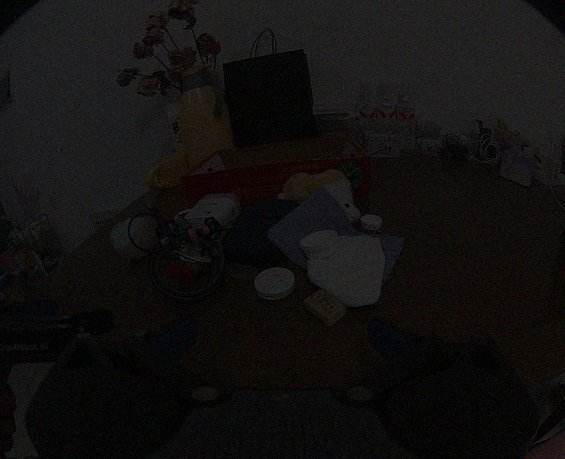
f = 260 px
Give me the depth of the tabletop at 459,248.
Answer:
Around 11.1 inches.
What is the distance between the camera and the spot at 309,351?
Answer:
Around 7.8 inches.
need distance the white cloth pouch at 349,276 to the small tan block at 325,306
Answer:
Around 1.6 inches.
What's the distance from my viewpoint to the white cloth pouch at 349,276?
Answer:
Around 9.4 inches.
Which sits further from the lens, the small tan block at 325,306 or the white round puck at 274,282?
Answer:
The white round puck.
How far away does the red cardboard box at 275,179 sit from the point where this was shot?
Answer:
Around 16.8 inches.
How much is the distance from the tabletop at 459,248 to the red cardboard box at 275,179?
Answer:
Around 11.9 inches.
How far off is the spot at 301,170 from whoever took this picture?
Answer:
Around 16.4 inches.
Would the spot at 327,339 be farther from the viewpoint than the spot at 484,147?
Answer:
No.
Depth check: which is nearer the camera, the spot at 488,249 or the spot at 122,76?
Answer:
The spot at 488,249.
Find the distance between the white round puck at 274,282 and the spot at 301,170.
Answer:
Around 9.1 inches.
